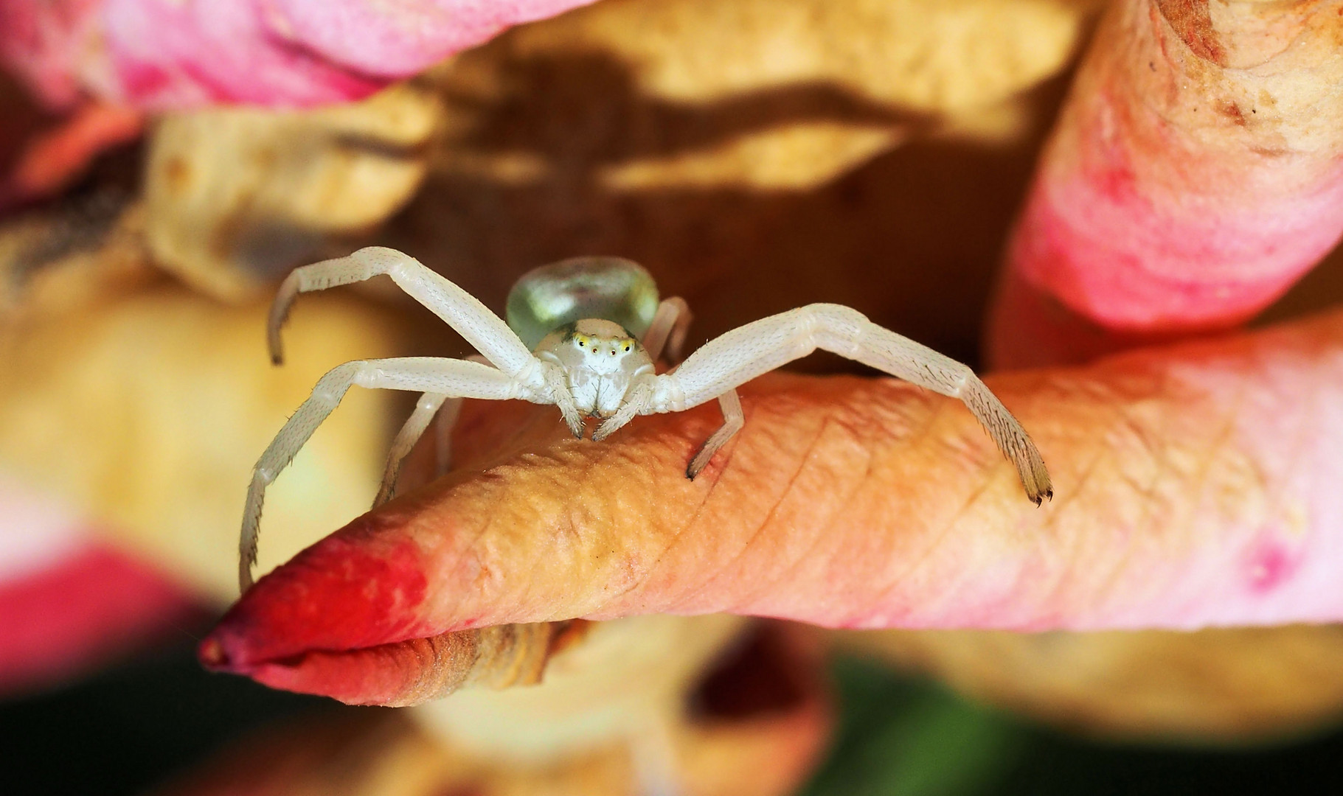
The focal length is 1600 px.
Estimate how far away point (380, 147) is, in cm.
4.3
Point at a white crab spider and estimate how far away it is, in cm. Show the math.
Position in the image: (594, 361)
Endpoints: (271, 354), (1017, 421)
Apparent span = √((1017 − 271)² + (421 − 354)²) = 749 px
Real span ≈ 1.8 cm
Distance from the camera = focal length × real span ÷ apparent span = 1600 × 1.8 ÷ 749 = 3.8 cm
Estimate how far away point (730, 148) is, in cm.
4.5
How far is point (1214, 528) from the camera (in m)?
0.037
